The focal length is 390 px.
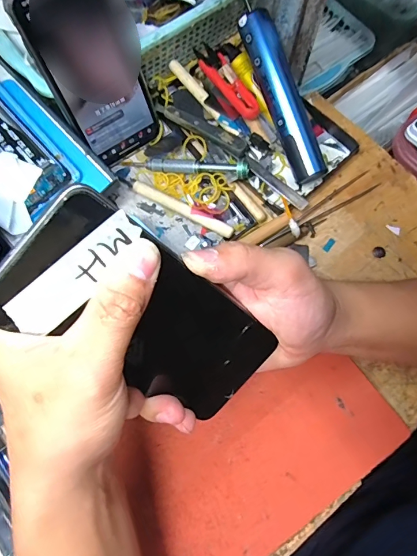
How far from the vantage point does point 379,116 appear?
1.626ft

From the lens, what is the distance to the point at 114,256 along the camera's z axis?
176mm

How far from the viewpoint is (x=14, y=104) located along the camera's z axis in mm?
338

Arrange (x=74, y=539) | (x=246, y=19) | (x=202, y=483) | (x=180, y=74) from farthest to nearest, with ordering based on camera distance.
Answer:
1. (x=180, y=74)
2. (x=246, y=19)
3. (x=202, y=483)
4. (x=74, y=539)

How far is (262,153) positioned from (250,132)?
0.085ft

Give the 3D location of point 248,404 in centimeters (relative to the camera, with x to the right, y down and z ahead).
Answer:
(3.2, 10.0, 31.0)

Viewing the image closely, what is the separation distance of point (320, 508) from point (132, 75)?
0.374 metres

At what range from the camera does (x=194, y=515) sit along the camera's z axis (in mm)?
286

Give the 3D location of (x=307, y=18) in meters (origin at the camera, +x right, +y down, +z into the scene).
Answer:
(0.083, -0.218, 0.325)

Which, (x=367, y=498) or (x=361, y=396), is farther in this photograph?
(x=367, y=498)

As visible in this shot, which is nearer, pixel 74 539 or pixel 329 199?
pixel 74 539

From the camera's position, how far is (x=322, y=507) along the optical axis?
0.952 feet

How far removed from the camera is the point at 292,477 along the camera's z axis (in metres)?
0.293

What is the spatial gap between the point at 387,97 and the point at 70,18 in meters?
0.399

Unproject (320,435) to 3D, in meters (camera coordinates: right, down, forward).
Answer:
(0.086, 0.120, 0.304)

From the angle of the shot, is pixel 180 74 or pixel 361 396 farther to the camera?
pixel 180 74

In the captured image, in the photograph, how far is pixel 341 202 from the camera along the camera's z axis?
0.367 meters

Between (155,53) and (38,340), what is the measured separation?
305mm

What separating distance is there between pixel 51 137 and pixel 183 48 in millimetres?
161

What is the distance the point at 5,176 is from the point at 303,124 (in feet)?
0.841

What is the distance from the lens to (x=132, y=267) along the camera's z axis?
0.172 meters

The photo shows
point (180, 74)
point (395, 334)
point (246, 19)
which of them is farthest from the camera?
point (180, 74)

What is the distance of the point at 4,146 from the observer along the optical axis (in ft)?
1.041
